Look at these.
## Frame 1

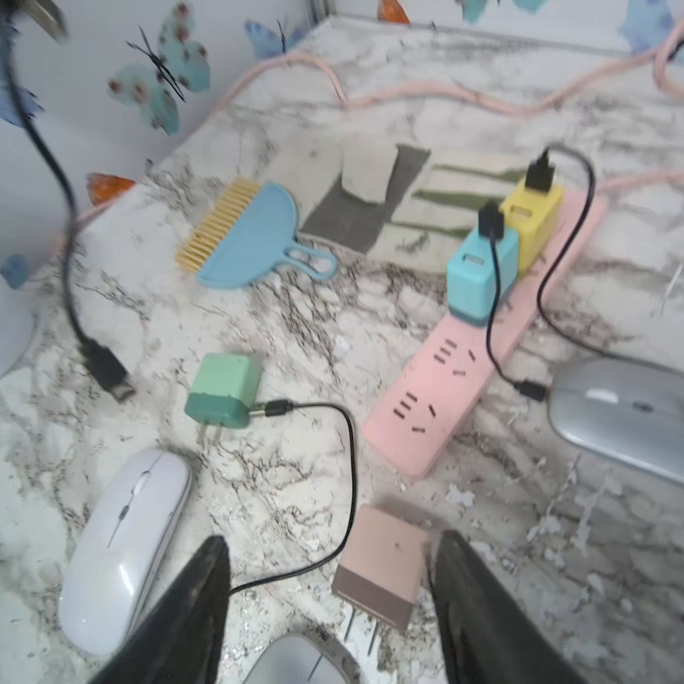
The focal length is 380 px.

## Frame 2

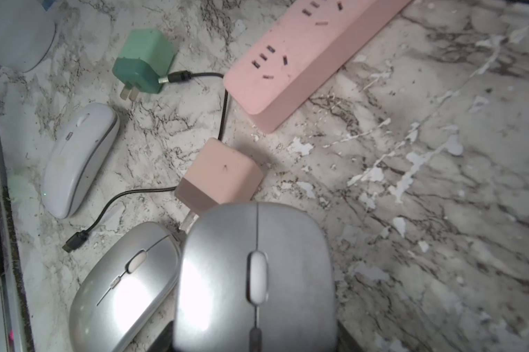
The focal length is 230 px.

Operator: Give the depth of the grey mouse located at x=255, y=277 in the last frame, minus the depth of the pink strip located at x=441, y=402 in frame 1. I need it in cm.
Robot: -15.4 centimeters
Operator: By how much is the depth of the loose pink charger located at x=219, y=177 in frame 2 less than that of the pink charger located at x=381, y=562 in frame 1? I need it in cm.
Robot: 5.7 centimeters
